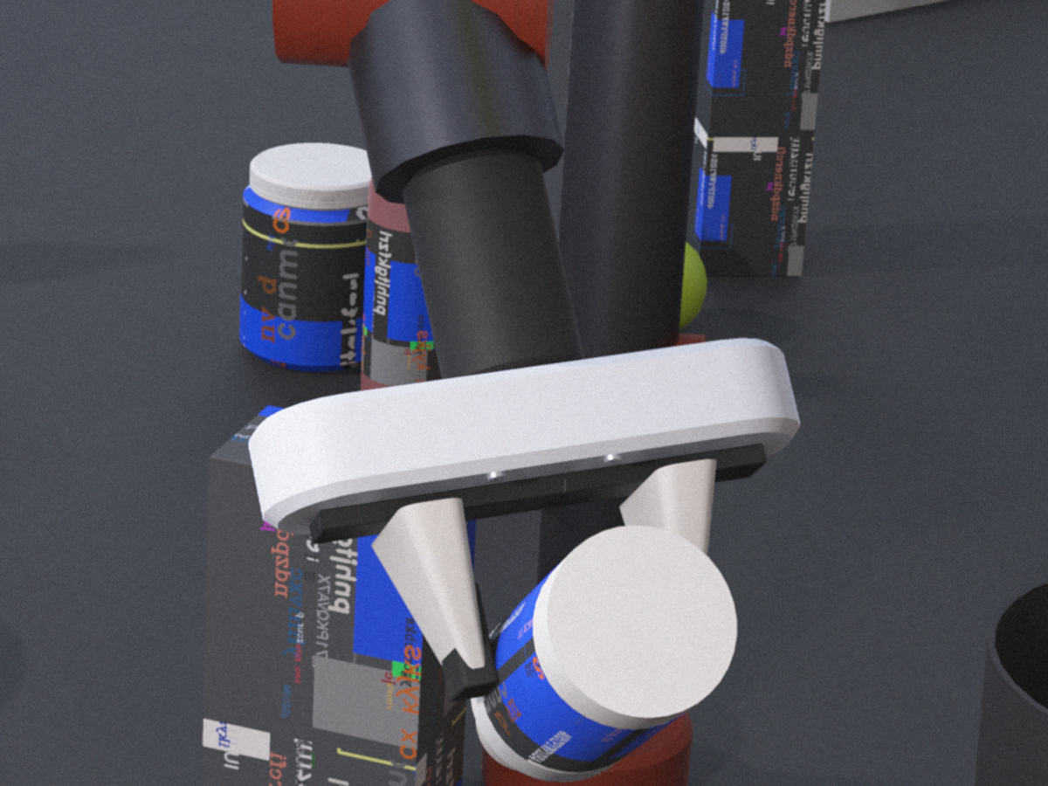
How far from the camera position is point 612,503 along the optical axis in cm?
151.3

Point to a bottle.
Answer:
(605, 654)

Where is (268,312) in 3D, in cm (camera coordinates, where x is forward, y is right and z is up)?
(202.4, -14.8, 4.7)

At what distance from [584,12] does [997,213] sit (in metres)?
0.955

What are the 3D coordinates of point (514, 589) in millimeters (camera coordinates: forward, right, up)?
(1779, -5, -100)

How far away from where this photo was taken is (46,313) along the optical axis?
82.62 inches

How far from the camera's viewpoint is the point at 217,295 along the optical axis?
214.1 cm

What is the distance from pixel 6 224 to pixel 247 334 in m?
0.268

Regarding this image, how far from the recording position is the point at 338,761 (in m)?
1.514

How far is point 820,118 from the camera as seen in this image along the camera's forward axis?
2.538 meters

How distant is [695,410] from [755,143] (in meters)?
1.232

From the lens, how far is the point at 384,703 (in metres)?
1.495

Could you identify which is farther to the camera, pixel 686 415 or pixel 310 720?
pixel 310 720

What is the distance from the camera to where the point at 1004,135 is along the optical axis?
252.3cm

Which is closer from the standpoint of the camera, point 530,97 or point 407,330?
point 530,97

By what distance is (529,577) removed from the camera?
1.793 meters

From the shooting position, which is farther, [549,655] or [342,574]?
[342,574]

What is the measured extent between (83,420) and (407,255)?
0.667ft
